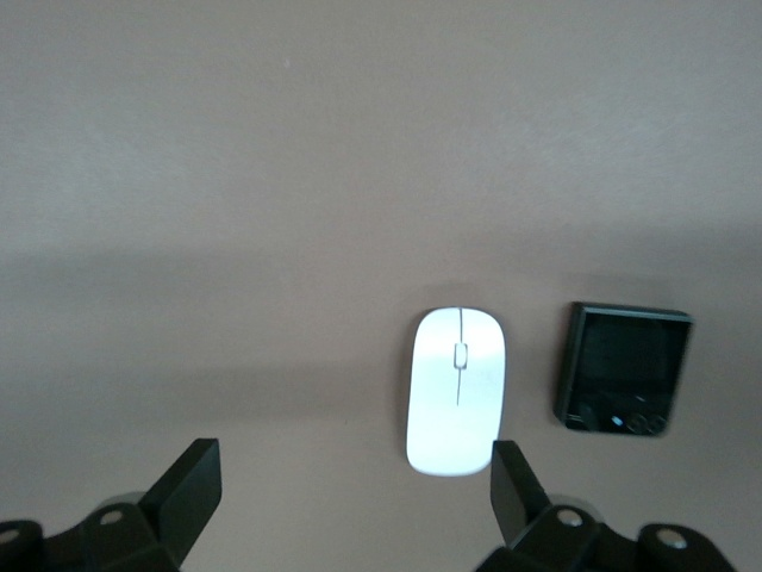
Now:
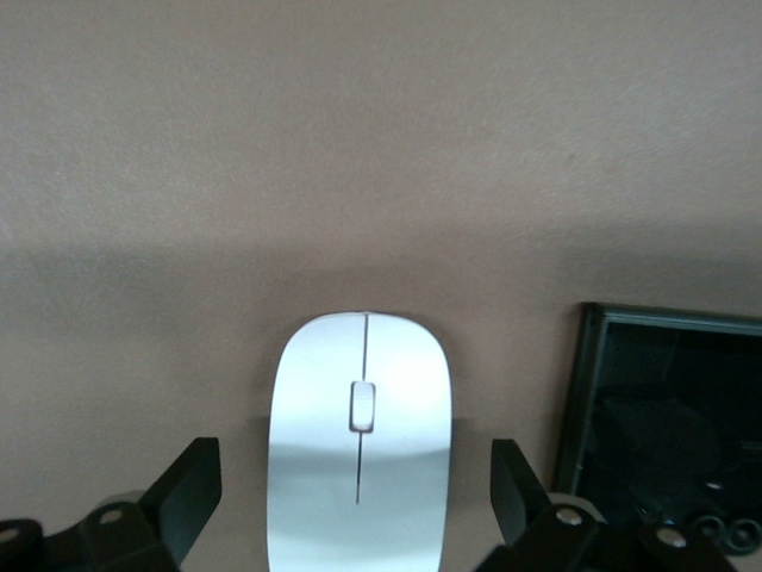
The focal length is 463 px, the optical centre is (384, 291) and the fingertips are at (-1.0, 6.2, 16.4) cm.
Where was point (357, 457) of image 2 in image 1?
[458, 381]
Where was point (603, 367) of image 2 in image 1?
[582, 340]
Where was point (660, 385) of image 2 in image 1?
[613, 348]
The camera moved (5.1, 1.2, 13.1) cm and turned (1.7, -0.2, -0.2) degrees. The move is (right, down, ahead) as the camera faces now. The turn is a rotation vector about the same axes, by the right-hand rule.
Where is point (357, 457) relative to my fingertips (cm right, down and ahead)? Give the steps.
In image 1: (458, 381)
Lens distortion: small
Without the rotation = (458, 381) rotated by (-1.7, 0.2, 0.2) degrees = (460, 396)
Disparity in x = 460 - 357 = 103 px
Pixels from centre = 460 - 384 = 76 px
Depth = (focal length * move right - pixels from centre * move ahead) / disparity = (463 * 5.1 - 76 * 13.1) / 103 = (2361.3 - 995.6) / 103 = 1365.7 / 103 = 13.3 cm
Right of the camera = (x - centre x) * depth / focal length = (357 - 384) * 13.3 / 463 = -0.8 cm
Down from the camera = (y - centre y) * depth / focal length = (457 - 291) * 13.3 / 463 = 4.8 cm
From the fingertips = (right, down, depth) - fingertips = (-0.8, 4.8, 13.3) - (-1.0, 6.2, 16.4) = (0.2, -1.4, -3.1) cm
Between the fingers? maybe
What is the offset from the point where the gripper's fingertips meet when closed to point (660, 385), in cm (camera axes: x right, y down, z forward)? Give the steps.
In image 1: (613, 348)
Lens distortion: small
Without the rotation = (613, 348) rotated by (-1.7, 0.2, 0.2) degrees = (616, 363)
Disparity in x = 616 - 660 = -44 px
Pixels from centre = 616 - 384 = 232 px
Depth = (focal length * move right - pixels from centre * move ahead) / disparity = (463 * 5.1 - 232 * 13.1) / (-44) = (2361.3 - 3039.2) / (-44) = -677.9 / (-44) = 15.4 cm
Right of the camera = (x - centre x) * depth / focal length = (660 - 384) * 15.4 / 463 = 9.2 cm
Down from the camera = (y - centre y) * depth / focal length = (385 - 291) * 15.4 / 463 = 3.1 cm
From the fingertips = (right, down, depth) - fingertips = (9.2, 3.1, 15.4) - (-1.0, 6.2, 16.4) = (10.2, -3.1, -1.0) cm
Between the fingers? no
